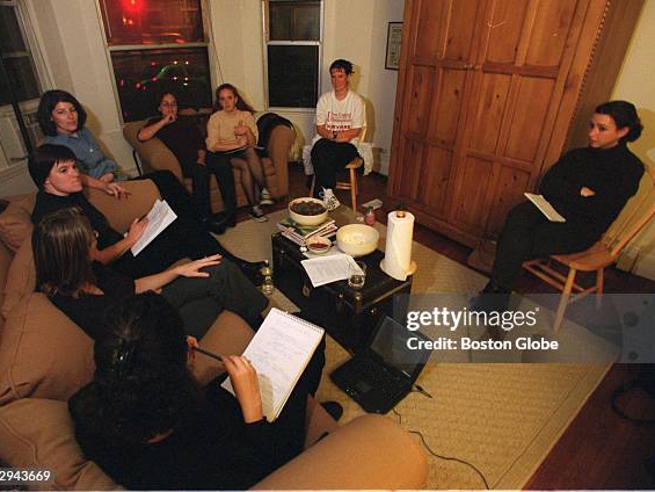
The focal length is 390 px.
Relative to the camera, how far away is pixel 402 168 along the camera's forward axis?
10.8ft

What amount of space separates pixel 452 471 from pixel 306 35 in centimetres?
423

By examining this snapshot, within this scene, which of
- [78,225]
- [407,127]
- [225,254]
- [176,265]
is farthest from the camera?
[407,127]

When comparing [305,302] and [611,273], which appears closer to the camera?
[305,302]

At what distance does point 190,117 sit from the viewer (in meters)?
3.57

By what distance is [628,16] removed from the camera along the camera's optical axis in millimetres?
2200

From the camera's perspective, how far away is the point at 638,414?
181 centimetres

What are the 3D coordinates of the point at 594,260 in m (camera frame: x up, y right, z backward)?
(-0.08, 1.44, -2.10)

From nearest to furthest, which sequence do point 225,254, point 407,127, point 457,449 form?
point 457,449
point 225,254
point 407,127

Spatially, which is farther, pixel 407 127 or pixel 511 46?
pixel 407 127

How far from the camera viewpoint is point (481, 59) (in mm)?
2527

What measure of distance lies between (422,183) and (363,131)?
2.46ft

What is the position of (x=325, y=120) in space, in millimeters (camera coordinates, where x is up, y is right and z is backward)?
(1139, -21, -3541)

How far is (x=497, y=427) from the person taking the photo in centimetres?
174

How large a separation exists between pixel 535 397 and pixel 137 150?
3390 millimetres

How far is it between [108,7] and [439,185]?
10.6ft

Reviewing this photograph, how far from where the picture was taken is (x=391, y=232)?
1.84m

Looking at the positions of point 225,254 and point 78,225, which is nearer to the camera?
point 78,225

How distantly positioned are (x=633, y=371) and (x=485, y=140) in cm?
161

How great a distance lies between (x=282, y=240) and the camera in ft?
7.50

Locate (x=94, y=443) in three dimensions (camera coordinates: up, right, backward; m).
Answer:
(-0.46, -0.54, -0.91)

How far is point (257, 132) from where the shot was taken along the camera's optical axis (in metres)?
3.69

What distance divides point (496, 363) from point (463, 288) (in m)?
0.64
